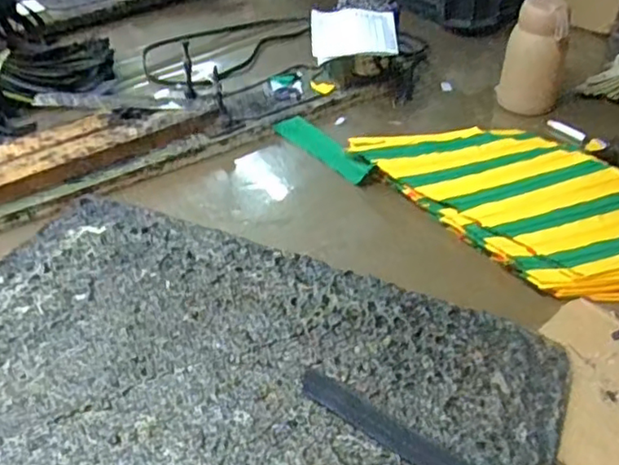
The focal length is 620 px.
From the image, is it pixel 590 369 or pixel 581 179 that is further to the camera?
pixel 581 179

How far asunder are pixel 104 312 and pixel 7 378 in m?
0.094

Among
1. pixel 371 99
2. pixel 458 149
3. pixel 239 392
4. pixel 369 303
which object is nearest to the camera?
pixel 239 392

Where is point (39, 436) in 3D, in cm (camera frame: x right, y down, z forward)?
(-20.3, 15.4, 46.7)

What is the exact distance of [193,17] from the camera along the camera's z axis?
3.915 ft

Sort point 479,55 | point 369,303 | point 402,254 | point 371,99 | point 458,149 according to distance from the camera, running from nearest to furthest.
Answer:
point 369,303, point 402,254, point 458,149, point 371,99, point 479,55

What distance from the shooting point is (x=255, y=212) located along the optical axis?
693mm

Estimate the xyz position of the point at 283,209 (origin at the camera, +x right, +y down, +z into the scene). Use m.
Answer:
(-0.029, -0.025, 0.695)

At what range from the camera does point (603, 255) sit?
58.8 cm

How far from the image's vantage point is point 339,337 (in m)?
0.533

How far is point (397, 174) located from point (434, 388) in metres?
0.292

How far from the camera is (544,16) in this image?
0.758 metres

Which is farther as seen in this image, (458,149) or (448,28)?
(448,28)

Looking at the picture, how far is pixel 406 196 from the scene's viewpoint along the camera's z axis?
2.249 ft

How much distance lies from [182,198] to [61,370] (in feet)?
0.837

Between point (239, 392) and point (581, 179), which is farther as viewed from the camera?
point (581, 179)

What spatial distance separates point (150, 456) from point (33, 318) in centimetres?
19.1

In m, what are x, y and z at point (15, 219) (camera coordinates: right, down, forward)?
(-0.310, -0.012, 0.675)

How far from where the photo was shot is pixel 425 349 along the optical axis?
0.519 metres

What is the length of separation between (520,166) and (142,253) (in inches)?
16.62

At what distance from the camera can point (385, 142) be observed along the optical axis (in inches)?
29.36

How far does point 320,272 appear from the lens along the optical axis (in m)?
0.593

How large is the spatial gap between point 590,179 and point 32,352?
567 mm
